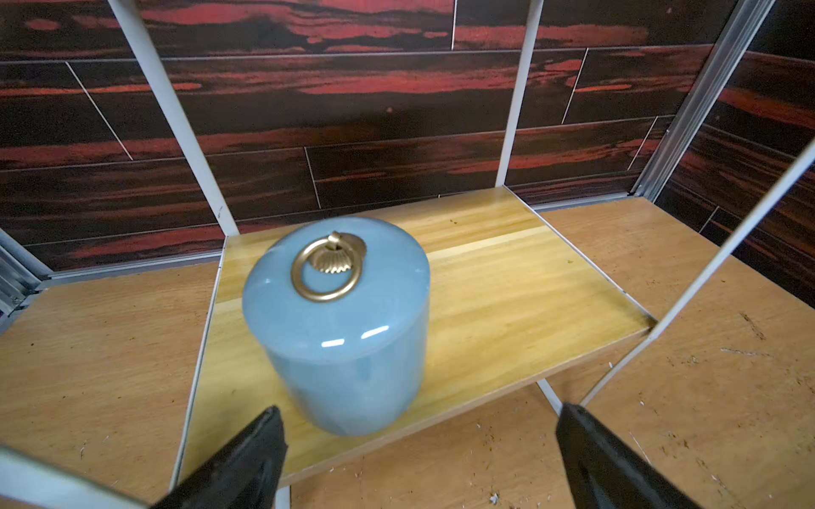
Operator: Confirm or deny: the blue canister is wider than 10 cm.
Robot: No.
